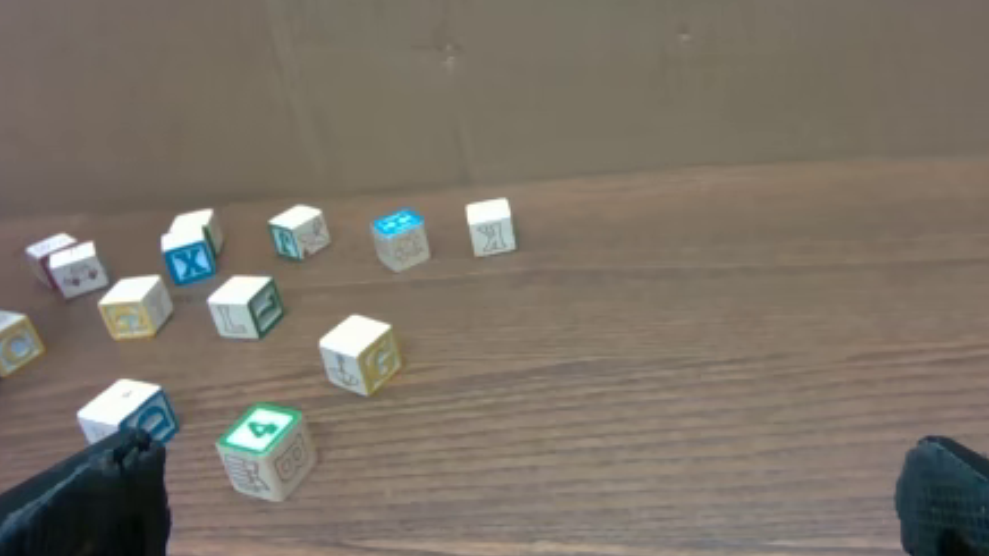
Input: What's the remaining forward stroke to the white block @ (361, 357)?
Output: roughly 252 mm
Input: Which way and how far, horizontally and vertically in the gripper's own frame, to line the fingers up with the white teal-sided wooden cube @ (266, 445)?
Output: 130 mm to the left, then 168 mm down
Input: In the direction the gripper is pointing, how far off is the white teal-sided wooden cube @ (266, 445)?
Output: roughly 186 mm
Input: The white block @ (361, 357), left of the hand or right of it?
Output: left
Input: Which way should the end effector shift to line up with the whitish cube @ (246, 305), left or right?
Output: left
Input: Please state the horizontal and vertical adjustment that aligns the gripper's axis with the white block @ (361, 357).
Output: 102 mm to the left, then 167 mm down
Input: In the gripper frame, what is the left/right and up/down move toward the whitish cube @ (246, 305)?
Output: 191 mm to the left, then 177 mm down
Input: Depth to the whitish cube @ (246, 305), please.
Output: roughly 459 mm
